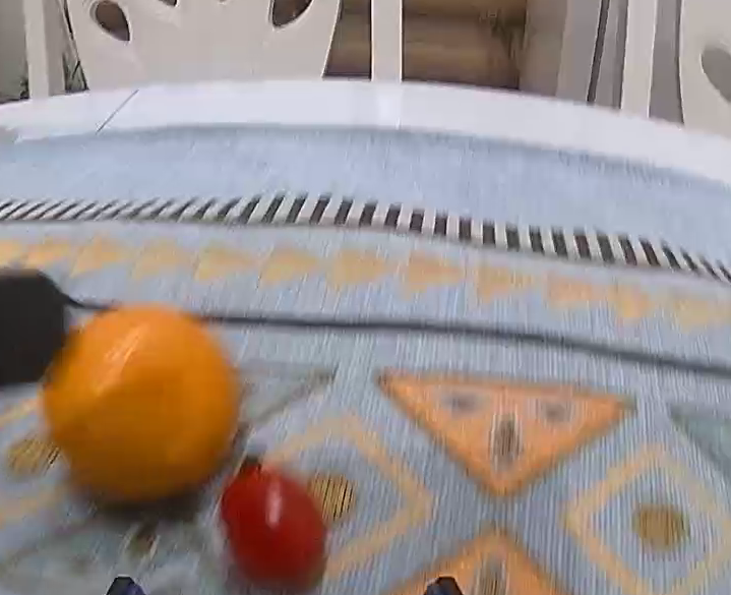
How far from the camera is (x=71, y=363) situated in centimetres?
15.5

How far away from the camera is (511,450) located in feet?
0.593

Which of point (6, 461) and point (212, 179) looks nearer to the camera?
point (6, 461)

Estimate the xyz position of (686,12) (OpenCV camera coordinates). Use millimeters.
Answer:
(273, -254, 445)

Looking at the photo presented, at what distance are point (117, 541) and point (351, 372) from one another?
91mm

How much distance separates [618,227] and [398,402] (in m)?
0.158

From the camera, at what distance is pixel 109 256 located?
0.247 metres

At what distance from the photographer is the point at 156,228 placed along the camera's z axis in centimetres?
26.3

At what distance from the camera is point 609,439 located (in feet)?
0.600

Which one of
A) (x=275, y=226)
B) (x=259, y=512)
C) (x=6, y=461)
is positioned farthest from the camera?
(x=275, y=226)

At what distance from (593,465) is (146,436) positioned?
0.423ft

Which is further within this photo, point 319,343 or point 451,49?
point 451,49

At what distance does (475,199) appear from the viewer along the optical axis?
0.990 feet

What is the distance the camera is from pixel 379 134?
356 millimetres

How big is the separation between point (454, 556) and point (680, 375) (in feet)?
0.355

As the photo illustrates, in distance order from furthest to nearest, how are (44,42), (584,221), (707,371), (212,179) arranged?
1. (44,42)
2. (212,179)
3. (584,221)
4. (707,371)

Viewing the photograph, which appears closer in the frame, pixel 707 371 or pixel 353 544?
pixel 353 544

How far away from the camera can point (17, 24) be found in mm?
1559

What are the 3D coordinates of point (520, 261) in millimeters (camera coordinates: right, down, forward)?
(62, -16, 248)

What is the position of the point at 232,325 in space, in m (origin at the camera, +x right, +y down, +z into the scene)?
(-0.047, 0.010, 0.219)

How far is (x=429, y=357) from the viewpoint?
0.206 m

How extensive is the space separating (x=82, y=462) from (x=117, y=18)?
549 mm

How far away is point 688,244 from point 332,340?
189 millimetres
